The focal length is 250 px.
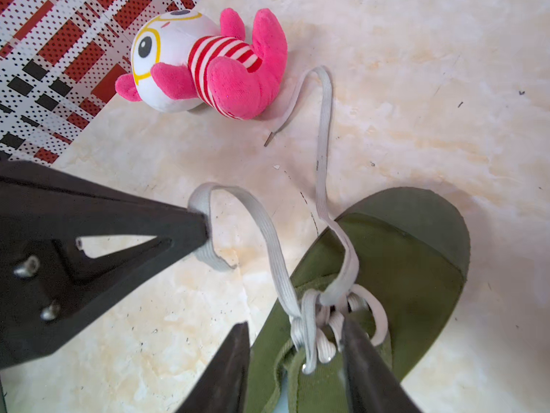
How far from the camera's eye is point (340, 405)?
0.477 feet

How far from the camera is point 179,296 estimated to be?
10.45 inches

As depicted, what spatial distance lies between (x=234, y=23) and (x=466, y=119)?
270 mm

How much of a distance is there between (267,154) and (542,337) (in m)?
0.266

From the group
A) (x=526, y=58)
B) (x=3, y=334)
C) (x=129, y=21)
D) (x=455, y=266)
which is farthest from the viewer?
(x=129, y=21)

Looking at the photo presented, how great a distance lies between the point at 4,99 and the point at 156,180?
0.280m

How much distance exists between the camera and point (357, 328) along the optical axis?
86 millimetres

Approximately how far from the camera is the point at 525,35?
0.219 meters

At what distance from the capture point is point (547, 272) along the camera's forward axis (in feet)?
0.533

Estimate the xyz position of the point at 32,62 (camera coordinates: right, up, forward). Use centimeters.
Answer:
(-36.1, 20.0, 39.1)

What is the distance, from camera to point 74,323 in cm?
11.3

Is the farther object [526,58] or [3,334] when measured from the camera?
[526,58]

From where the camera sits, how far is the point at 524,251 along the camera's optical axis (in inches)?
6.72

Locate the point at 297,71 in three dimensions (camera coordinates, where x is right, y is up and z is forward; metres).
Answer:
(0.030, 0.157, 0.303)

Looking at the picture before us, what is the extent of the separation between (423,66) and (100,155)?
44.8 cm

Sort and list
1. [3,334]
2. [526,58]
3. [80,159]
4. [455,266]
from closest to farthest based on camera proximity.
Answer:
[3,334]
[455,266]
[526,58]
[80,159]

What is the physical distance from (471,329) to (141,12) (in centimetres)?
60.9

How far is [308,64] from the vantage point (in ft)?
0.989

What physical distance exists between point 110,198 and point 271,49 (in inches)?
8.65

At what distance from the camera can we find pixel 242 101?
239 millimetres

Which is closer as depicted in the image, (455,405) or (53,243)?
(53,243)

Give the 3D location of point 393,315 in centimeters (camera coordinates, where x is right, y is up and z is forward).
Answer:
(7.9, -6.7, 15.8)

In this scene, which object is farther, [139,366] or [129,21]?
[129,21]
